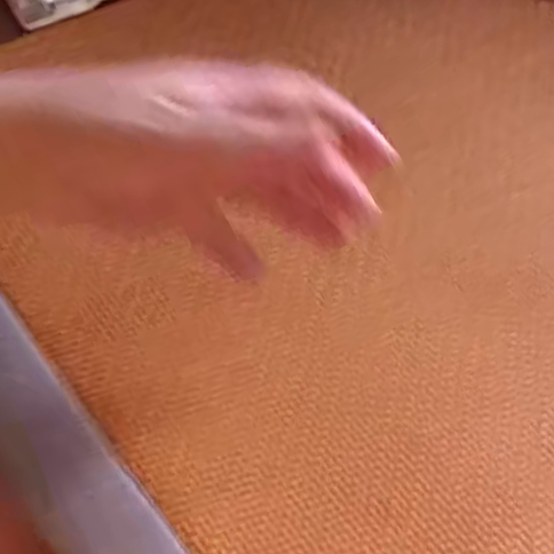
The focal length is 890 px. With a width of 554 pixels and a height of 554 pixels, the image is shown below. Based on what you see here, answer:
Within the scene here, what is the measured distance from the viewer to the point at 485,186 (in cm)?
47.6

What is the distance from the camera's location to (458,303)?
434 mm

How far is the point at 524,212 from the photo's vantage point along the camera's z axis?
0.467 meters

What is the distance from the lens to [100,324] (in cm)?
43.2

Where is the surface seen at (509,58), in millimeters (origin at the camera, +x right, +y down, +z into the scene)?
(139, -129, 534)

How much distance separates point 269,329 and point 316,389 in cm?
4.1

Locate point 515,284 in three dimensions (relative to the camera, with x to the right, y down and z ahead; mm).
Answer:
(120, 4, 441)

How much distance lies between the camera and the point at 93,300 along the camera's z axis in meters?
0.435

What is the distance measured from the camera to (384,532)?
36.9 cm

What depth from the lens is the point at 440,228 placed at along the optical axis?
18.01 inches

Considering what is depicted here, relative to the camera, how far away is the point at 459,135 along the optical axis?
493mm

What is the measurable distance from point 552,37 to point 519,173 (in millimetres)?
117

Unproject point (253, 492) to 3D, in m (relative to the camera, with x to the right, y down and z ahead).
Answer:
(-0.010, 0.093, 0.381)

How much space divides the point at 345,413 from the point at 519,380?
0.084 meters

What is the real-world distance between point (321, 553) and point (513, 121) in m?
0.271

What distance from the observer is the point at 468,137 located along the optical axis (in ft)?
1.620

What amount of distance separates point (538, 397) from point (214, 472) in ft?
0.500
